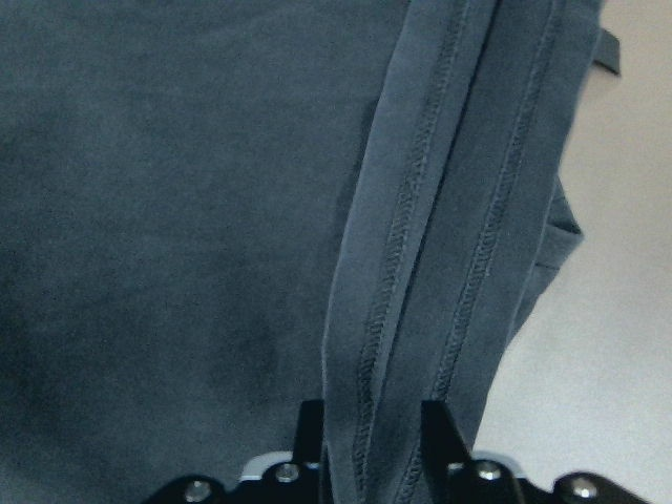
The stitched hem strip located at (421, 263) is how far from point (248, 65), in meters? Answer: 0.107 meters.
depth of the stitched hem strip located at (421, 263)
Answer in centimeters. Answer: 18.4 centimeters.
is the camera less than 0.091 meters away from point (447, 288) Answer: No.
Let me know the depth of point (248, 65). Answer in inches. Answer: 7.8 inches.
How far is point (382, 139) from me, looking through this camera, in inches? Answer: 7.5 inches.
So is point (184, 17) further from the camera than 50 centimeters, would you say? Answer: No.
